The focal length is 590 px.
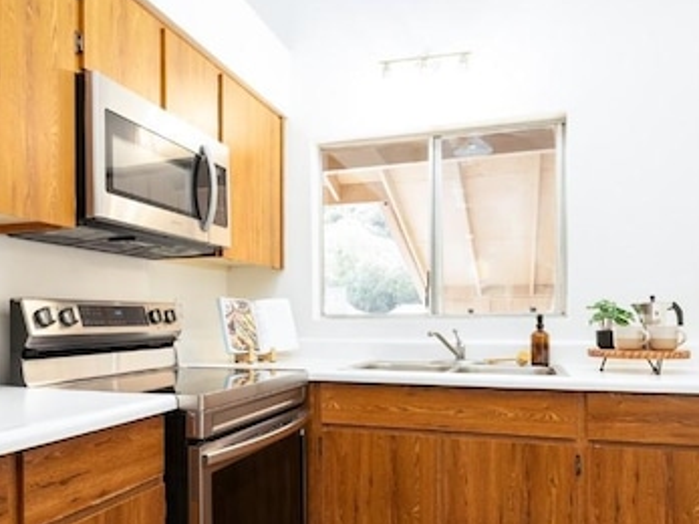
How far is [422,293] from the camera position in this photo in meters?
2.91

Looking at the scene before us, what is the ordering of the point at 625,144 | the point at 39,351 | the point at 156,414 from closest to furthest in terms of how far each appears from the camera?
the point at 156,414 → the point at 39,351 → the point at 625,144

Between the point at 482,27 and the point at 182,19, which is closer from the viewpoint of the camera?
the point at 182,19

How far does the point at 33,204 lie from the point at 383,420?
134 cm

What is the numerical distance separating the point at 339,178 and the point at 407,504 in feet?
5.56

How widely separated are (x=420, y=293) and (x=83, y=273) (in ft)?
5.10

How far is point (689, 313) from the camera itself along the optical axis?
2459 millimetres

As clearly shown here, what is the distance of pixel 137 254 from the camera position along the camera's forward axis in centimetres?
226

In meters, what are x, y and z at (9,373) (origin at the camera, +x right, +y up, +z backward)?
(-1.02, -0.34, -1.68)

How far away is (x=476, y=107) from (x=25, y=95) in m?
1.93

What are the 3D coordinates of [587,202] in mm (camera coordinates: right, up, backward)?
(1015, 241, -2620)

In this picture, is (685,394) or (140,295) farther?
(140,295)

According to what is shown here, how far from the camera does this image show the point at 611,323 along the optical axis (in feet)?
7.54

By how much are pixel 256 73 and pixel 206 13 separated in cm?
43

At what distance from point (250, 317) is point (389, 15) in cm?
160

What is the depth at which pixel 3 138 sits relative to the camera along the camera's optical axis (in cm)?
143

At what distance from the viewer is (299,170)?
119 inches

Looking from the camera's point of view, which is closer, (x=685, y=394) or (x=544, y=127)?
(x=685, y=394)

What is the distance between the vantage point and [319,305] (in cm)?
296

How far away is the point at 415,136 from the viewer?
9.66ft

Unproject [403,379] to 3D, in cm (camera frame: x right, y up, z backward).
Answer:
(19, -43, -209)

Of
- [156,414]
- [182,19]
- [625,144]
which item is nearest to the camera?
[156,414]

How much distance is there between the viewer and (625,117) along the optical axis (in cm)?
260
